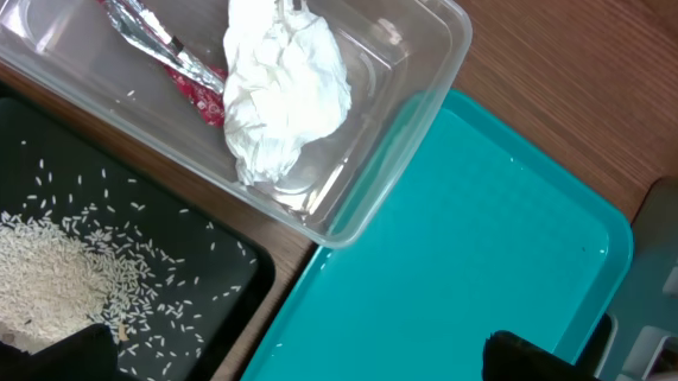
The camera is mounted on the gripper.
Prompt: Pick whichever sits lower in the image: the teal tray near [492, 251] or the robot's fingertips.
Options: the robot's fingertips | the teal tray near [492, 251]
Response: the robot's fingertips

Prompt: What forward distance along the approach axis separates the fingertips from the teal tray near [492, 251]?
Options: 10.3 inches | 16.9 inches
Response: 10.3 inches

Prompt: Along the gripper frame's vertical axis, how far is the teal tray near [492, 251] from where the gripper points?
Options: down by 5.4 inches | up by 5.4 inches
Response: down by 5.4 inches

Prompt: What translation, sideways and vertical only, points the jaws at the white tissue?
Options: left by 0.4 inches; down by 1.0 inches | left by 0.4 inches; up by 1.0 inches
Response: left by 0.4 inches; up by 1.0 inches

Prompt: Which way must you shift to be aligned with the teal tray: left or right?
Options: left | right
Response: right

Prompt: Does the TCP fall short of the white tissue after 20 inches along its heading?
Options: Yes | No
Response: No

